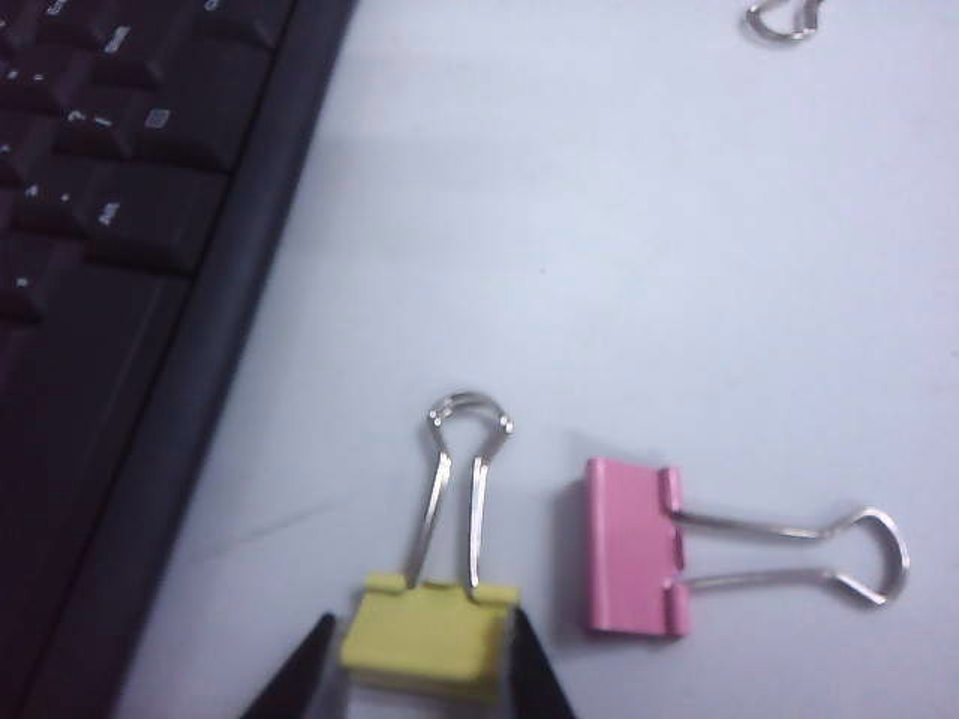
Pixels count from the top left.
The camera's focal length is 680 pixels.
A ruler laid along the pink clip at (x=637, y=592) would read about 1 inch.
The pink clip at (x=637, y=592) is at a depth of 4 inches.
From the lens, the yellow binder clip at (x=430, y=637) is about 4 inches away.
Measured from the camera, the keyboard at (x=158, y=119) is 5 inches away.
